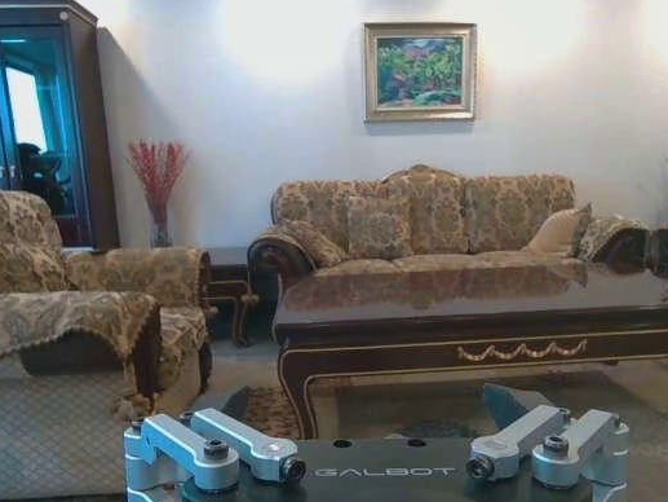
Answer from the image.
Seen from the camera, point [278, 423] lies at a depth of 204.6 cm.
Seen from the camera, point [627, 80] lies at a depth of 369.1 cm.
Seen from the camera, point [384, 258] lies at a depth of 327.7 cm.
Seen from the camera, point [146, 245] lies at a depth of 369.1 cm.
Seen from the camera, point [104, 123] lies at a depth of 351.6 cm.
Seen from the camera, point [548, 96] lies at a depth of 368.4 cm.
